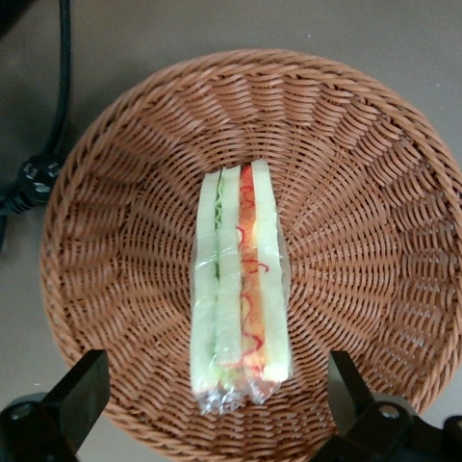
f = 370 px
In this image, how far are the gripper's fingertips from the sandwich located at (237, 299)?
~3.9 centimeters
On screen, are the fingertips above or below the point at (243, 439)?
above
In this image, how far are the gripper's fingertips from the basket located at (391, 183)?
~17.7 centimeters
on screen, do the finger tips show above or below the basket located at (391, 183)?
below
